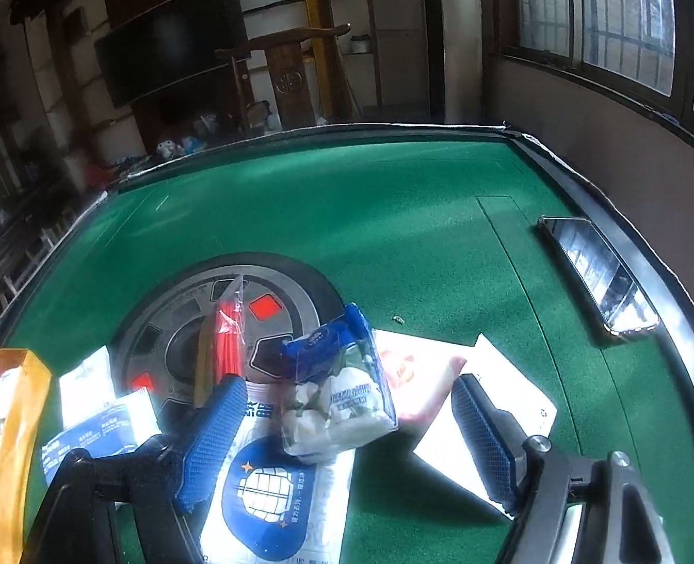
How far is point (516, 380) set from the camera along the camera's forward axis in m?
0.153

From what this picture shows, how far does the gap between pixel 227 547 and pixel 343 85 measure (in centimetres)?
224.7

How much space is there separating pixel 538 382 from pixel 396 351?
3.97 inches

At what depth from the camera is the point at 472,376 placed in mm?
104

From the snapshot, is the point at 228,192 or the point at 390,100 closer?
the point at 228,192

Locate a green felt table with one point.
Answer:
[369, 215]

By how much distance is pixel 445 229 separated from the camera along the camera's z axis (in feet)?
0.970

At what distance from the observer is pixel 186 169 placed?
0.518 m

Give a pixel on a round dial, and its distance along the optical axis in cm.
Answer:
(178, 319), 24.6 cm

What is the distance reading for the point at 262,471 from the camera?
132mm

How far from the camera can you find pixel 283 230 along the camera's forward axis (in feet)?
1.060

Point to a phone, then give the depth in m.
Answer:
(601, 277), 0.214 m

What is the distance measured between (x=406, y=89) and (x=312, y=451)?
215.7cm

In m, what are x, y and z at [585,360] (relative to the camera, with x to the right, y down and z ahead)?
(0.171, 0.053, 0.174)

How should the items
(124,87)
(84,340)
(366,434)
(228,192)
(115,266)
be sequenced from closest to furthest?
(366,434) < (84,340) < (115,266) < (228,192) < (124,87)

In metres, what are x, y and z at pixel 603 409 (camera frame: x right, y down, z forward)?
(0.170, 0.082, 0.145)

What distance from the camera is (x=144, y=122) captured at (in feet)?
6.345

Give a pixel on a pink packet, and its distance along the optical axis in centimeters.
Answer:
(416, 375), 15.9 centimeters

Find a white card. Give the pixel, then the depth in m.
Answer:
(503, 386), 0.149 m

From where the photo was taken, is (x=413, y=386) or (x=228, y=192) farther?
(x=228, y=192)

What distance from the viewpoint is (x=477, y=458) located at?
82 millimetres

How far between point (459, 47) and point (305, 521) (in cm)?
201.6
